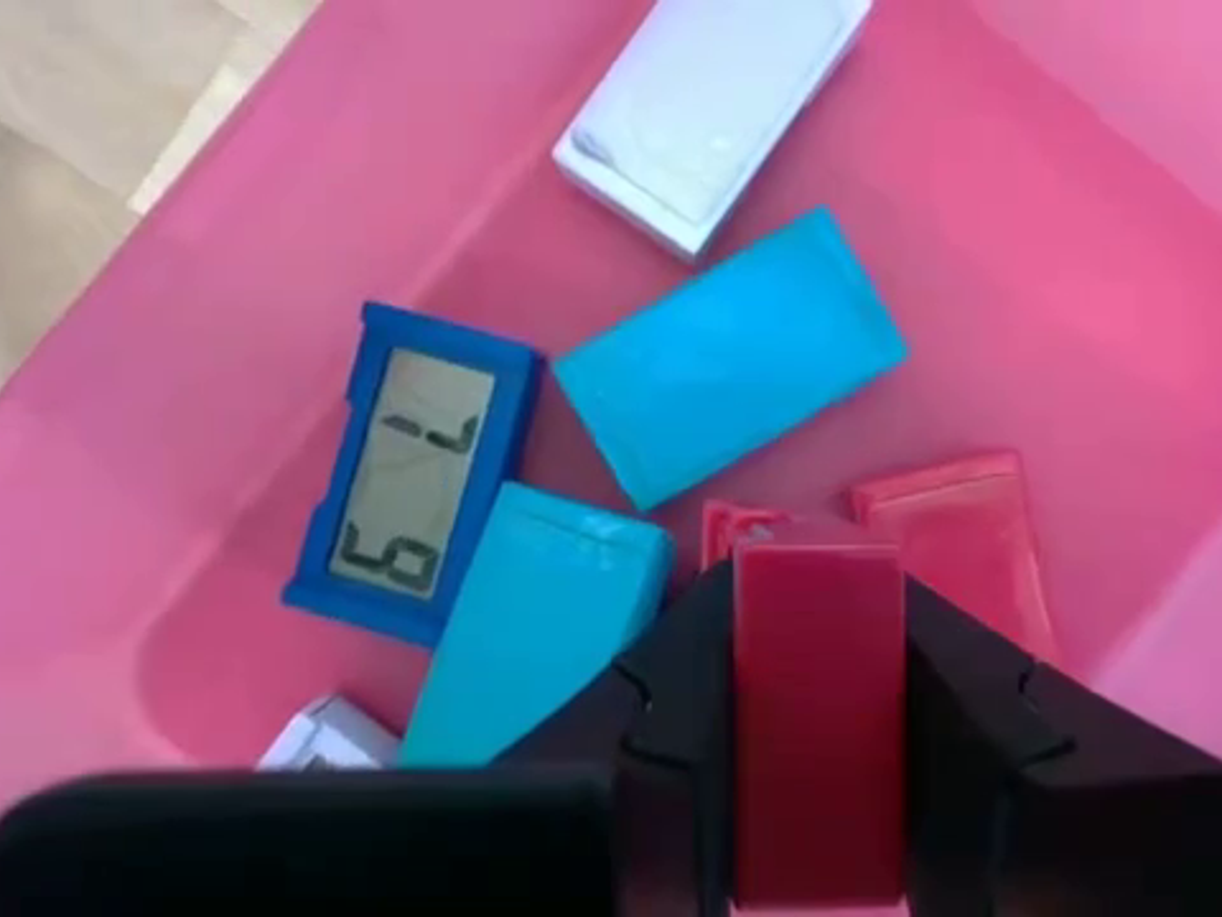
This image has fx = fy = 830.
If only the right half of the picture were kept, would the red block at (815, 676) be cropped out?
no

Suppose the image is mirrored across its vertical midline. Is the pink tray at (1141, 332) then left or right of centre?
left

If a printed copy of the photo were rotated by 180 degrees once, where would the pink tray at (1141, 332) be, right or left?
left

